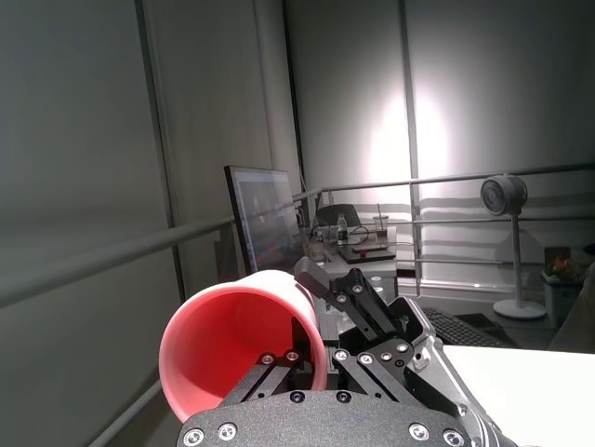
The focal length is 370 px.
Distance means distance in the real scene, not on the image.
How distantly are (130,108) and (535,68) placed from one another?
9.196 feet

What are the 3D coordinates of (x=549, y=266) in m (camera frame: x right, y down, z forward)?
(1.764, 0.302, 2.492)

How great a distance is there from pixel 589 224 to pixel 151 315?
3.04 meters

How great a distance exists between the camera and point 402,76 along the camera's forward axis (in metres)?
2.98

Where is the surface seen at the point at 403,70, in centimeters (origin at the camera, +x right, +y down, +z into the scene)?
(89.5, -124.7, 296.4)

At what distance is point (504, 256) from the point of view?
9.645 feet

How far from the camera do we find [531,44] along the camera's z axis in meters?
2.60

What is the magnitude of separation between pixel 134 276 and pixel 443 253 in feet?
8.83

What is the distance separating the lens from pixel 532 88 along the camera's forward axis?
264.7 centimetres

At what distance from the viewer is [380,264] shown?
61.29 inches

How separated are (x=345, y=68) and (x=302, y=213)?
1.33m

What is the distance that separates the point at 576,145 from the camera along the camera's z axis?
260.7 centimetres

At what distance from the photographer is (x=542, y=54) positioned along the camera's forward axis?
8.479ft

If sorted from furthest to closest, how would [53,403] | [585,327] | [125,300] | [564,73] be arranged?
[564,73] → [585,327] → [125,300] → [53,403]

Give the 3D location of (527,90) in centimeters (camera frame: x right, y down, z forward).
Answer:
(171.8, -97.2, 265.9)

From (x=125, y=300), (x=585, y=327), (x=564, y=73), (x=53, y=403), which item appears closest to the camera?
(x=53, y=403)

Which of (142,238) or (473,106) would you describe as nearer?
(142,238)

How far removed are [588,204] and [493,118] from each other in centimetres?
91.9

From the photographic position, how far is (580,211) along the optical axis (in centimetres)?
266.0

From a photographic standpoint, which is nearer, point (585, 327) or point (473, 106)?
point (585, 327)

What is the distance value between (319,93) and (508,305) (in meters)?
2.33

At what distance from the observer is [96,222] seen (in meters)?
0.99
